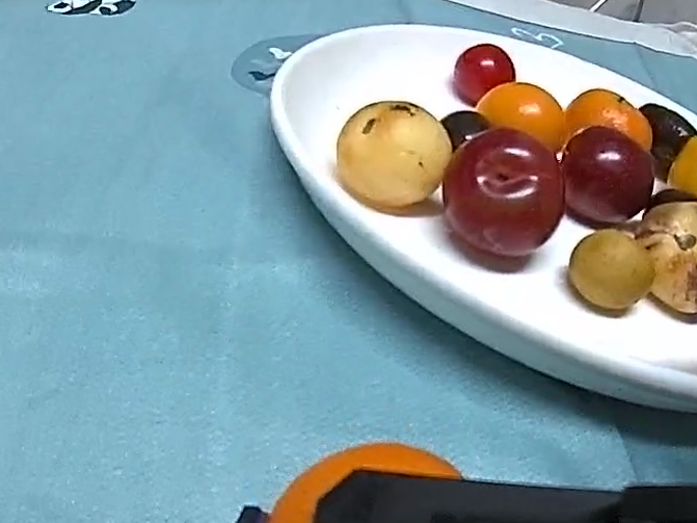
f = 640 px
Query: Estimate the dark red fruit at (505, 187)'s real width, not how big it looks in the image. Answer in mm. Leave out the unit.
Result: 38
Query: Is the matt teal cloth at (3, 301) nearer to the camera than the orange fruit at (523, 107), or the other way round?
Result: matt teal cloth
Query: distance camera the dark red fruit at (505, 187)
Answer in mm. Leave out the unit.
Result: 186
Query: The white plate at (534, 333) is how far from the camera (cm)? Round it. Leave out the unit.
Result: 15
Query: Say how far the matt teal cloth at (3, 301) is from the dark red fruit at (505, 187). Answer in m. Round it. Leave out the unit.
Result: 0.15
